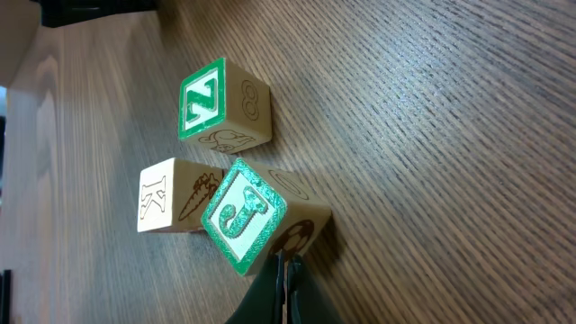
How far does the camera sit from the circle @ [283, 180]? 10.5 cm.
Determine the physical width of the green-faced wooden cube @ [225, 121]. 4.0 cm.
